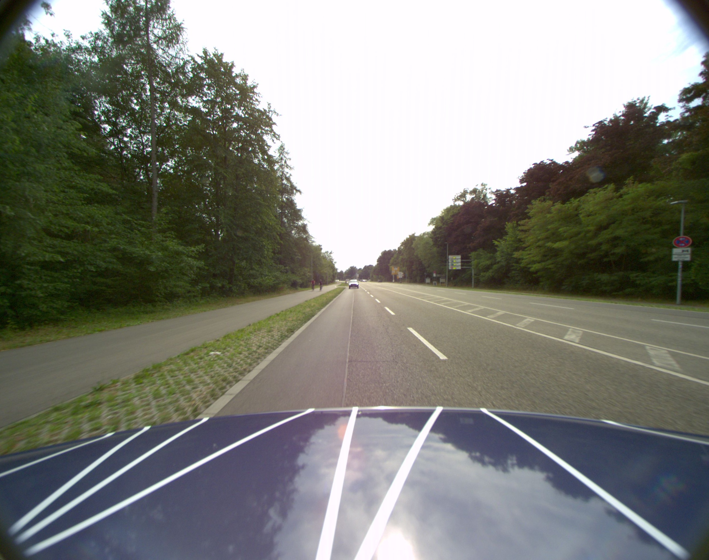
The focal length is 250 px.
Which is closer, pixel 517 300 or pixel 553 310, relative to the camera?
pixel 553 310

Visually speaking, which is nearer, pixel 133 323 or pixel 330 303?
pixel 133 323

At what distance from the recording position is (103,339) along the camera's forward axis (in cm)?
713

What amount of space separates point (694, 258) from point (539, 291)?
12.4 m

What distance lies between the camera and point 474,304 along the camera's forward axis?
576 inches

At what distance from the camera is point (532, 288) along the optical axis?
27145mm

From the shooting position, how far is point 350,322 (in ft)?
31.1

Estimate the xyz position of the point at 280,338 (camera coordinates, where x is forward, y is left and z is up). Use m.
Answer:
(7.44, 2.26, -1.65)

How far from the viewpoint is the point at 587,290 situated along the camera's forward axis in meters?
19.4

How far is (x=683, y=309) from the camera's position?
1096cm

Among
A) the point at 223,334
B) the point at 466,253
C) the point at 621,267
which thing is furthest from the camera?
the point at 466,253

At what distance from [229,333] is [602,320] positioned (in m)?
12.8

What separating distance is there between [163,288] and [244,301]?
241 inches

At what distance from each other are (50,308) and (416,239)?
259ft

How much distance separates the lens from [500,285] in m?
32.3

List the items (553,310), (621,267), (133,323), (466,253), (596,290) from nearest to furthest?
(133,323)
(553,310)
(596,290)
(621,267)
(466,253)

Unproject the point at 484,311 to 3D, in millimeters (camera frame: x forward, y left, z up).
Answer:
(11741, -6064, -1338)

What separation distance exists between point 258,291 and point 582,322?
22.9m

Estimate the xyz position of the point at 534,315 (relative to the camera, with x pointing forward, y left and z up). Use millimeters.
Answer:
(10052, -7218, -1338)

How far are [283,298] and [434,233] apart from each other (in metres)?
38.2

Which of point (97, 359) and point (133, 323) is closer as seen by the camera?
point (97, 359)

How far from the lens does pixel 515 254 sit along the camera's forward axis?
28395mm

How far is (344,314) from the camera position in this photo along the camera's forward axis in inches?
490
